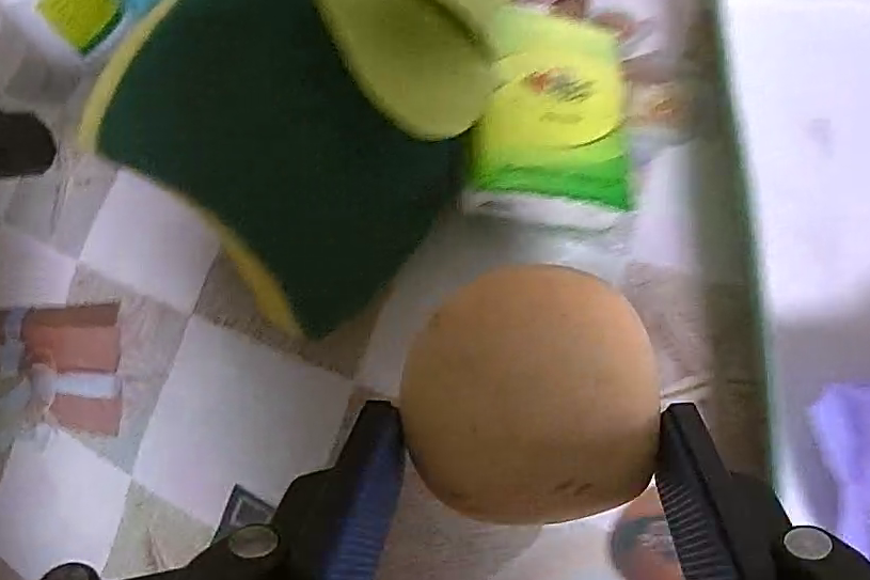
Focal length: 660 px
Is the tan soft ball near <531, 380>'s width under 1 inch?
no
